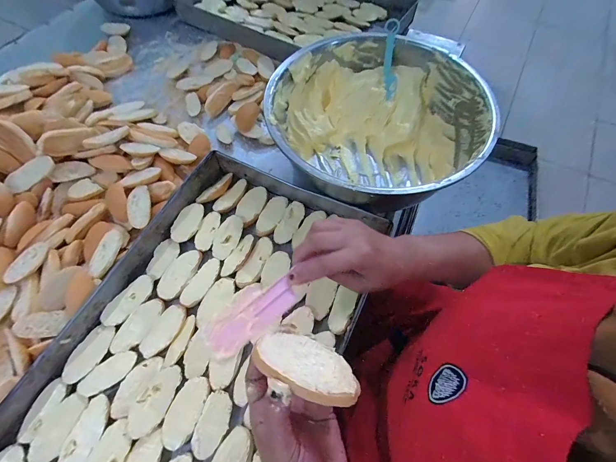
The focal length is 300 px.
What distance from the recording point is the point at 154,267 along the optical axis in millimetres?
498

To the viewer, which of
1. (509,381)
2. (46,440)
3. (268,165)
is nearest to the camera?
(509,381)

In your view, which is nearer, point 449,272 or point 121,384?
point 449,272

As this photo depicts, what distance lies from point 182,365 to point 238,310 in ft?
0.737

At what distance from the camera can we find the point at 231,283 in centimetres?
48.7

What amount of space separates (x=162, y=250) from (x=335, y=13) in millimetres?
810

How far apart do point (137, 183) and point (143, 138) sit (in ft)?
0.327

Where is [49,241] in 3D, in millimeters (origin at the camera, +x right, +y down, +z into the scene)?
(-438, 17, 501)

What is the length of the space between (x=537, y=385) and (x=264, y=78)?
0.760m

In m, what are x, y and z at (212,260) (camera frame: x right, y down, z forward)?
(-0.165, 0.050, 0.508)

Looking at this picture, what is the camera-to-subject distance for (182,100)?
71.3cm

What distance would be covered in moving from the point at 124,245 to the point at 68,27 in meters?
0.856

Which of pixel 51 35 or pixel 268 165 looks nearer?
pixel 268 165

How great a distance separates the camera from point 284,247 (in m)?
0.523

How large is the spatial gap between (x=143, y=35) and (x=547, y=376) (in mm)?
1155

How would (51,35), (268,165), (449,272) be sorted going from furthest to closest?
(51,35)
(268,165)
(449,272)

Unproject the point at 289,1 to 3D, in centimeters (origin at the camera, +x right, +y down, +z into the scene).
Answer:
(-5.6, -70.4, 90.8)

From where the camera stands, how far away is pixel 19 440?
39.1cm

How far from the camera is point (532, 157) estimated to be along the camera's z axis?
1146mm

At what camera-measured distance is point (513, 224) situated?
38.2 cm

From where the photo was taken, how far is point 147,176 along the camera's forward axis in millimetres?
573

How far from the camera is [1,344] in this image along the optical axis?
1.423 feet

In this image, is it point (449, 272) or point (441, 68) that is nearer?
point (449, 272)
